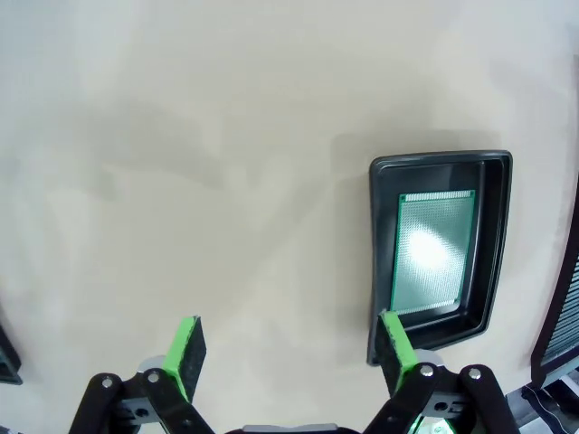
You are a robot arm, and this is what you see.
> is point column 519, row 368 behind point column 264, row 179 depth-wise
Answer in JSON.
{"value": true}
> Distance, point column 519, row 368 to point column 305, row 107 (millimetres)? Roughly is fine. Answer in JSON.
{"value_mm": 483}
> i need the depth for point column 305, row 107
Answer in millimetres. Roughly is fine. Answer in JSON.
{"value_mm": 231}
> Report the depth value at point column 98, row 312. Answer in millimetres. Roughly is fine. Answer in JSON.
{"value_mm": 262}
